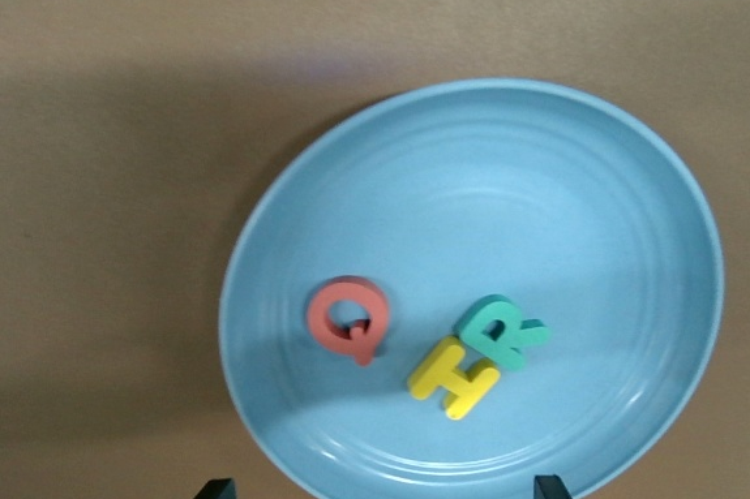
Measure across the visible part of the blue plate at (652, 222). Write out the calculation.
Physical size: about 18.9 cm
Edges: (232, 399), (708, 209)
Apparent size = sqrt((708 - 232)^2 + (399 - 209)^2) = 513 px
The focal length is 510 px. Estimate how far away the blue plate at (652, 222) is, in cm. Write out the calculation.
Depth = focal length * physical size / apparent size = 510 * 18.9 / 513 = 18.8 cm
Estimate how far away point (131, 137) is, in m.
0.175
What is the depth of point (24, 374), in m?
0.208
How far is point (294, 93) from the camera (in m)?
0.174
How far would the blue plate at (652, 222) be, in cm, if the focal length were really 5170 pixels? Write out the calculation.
Depth = focal length * physical size / apparent size = 5170 * 18.9 / 513 = 190.5 cm
